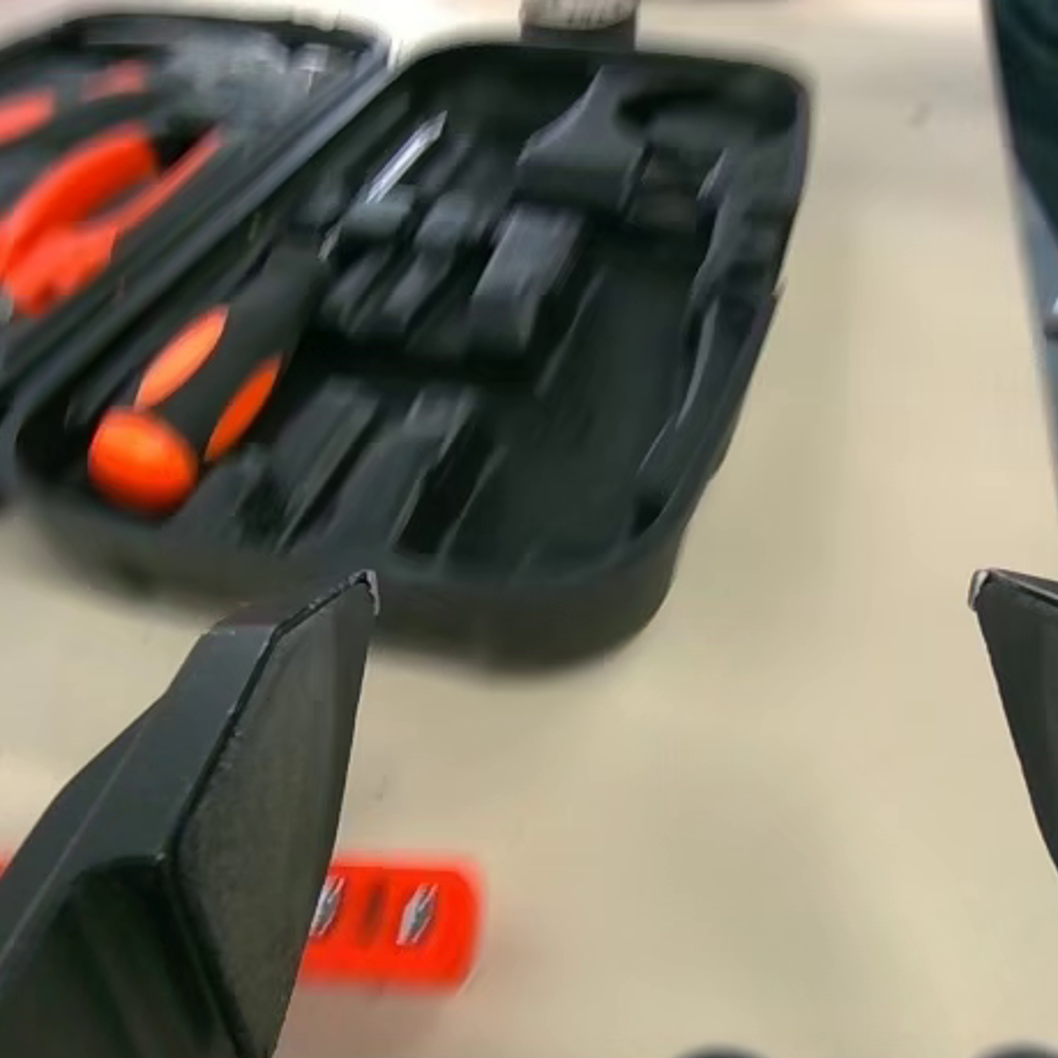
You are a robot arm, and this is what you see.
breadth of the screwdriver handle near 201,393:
0.025 m
